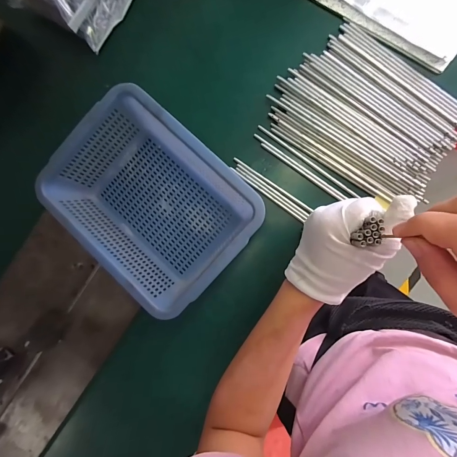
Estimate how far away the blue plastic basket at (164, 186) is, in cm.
45.1
